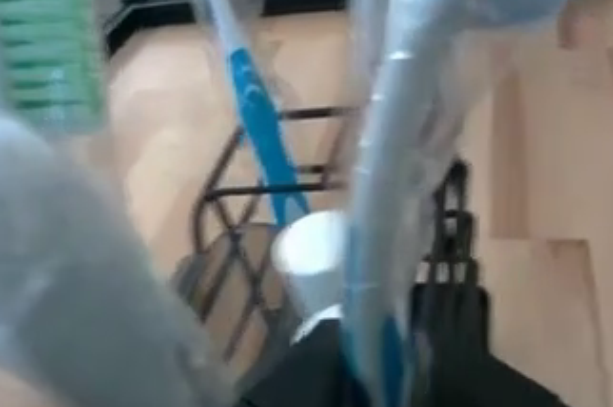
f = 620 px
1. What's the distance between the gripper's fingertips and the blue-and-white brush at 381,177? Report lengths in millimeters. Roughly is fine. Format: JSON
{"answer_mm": 39}
